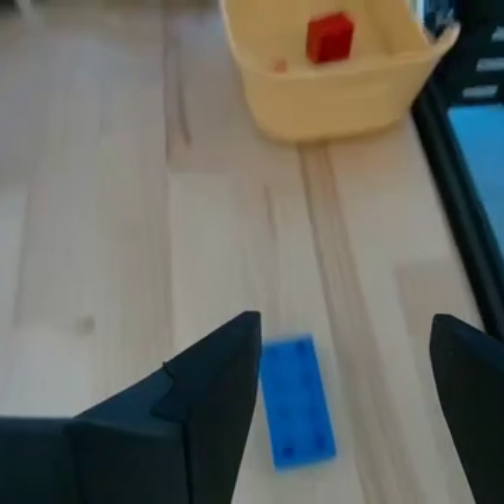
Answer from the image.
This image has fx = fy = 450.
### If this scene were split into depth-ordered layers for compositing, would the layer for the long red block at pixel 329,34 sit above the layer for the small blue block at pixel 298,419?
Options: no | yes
no

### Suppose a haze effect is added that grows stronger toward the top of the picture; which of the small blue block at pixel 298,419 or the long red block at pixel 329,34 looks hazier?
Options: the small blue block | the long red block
the long red block

